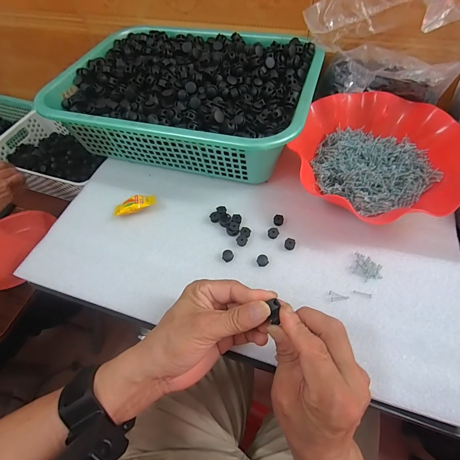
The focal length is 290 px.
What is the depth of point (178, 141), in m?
0.42
